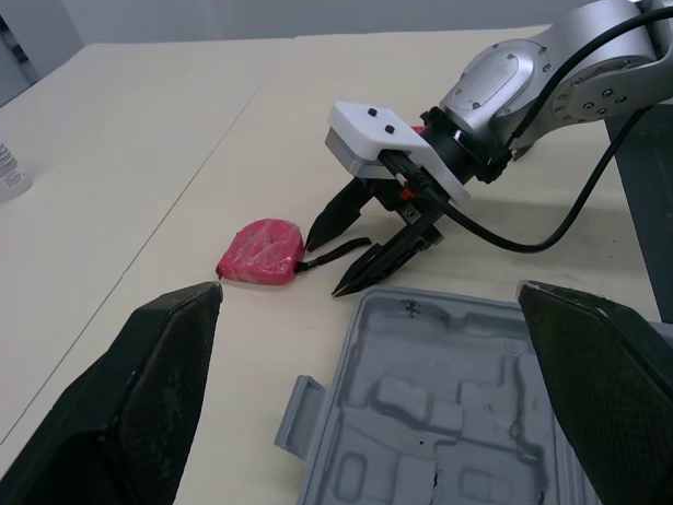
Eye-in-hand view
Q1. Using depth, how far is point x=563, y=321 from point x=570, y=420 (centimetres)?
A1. 2

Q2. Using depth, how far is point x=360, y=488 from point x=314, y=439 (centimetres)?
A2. 3

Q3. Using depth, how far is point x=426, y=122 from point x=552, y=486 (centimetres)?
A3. 22

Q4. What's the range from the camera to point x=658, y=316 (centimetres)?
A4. 27

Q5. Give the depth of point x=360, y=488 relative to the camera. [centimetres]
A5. 21

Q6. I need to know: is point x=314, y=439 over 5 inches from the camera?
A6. yes

